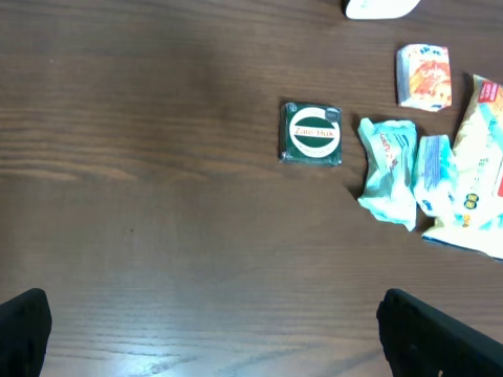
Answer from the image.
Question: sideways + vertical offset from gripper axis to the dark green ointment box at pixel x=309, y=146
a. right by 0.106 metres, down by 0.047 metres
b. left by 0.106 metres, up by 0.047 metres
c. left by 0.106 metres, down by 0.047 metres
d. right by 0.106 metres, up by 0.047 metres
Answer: a

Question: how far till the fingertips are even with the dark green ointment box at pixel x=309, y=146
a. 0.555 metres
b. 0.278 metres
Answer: b

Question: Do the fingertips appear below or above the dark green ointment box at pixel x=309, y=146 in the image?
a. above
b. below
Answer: b

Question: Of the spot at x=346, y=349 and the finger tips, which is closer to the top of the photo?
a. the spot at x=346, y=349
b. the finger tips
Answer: b

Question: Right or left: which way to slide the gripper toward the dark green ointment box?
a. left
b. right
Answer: b

